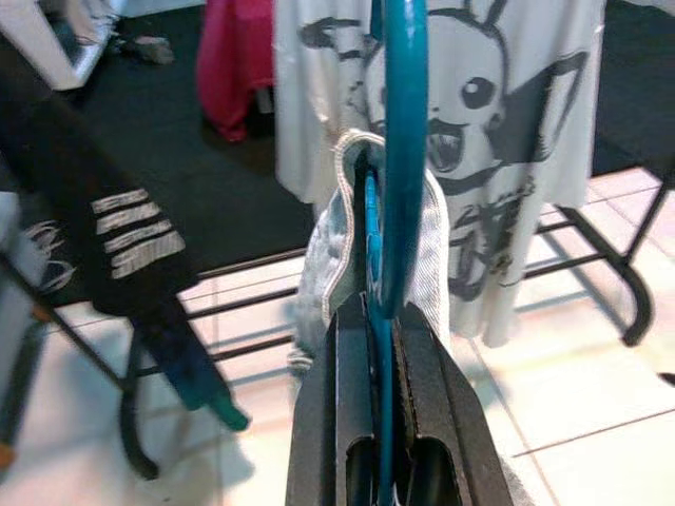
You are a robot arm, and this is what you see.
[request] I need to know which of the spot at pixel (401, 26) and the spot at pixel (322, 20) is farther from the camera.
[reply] The spot at pixel (322, 20)
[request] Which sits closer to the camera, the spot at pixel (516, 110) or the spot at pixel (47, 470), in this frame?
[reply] The spot at pixel (516, 110)
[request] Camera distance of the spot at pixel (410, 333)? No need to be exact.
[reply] 8 cm
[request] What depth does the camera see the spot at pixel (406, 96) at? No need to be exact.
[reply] 6 cm
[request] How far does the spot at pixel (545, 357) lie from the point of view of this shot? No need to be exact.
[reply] 90 cm
